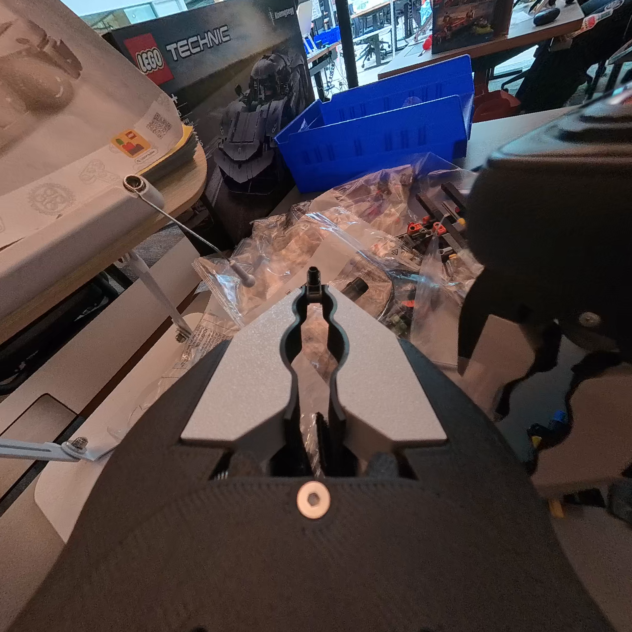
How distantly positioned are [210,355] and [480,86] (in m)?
2.098

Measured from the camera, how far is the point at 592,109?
6.0 centimetres

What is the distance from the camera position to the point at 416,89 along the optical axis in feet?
1.586

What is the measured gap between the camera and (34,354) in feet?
3.107

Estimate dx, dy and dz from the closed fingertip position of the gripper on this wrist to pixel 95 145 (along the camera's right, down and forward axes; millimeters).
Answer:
(-135, -89, 11)

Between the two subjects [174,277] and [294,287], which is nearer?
[294,287]

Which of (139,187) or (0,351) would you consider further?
(0,351)

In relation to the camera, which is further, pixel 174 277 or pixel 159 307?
pixel 174 277

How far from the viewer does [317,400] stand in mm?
205

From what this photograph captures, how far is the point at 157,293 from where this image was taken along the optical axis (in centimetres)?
23.9

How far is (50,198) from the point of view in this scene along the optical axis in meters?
0.146

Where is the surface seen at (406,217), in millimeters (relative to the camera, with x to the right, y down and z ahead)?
(117, -127, 342)

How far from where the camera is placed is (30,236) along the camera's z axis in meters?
0.130

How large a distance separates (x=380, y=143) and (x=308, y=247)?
222 mm

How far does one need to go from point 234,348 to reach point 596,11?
7.089ft

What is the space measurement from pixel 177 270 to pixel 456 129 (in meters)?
0.468

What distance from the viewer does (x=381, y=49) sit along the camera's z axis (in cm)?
463.3

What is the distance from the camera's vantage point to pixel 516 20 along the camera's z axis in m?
1.176

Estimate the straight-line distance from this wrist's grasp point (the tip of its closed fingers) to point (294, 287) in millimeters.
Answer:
131

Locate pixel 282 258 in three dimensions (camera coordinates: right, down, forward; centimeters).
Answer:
(-4.0, -6.9, 32.1)

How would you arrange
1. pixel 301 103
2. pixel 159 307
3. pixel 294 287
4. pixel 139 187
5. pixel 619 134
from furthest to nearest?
pixel 301 103 → pixel 159 307 → pixel 294 287 → pixel 139 187 → pixel 619 134

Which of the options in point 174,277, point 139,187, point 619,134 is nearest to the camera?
point 619,134

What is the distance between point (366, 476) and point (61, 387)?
442mm

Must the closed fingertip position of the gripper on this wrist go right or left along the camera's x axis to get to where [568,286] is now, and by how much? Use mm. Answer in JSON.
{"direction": "right", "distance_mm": 44}

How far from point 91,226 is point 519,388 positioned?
290mm

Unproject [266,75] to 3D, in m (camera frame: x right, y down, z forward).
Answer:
(-0.083, -0.398, 0.440)

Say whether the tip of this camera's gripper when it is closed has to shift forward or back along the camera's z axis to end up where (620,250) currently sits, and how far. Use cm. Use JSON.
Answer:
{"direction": "back", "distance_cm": 11.3}
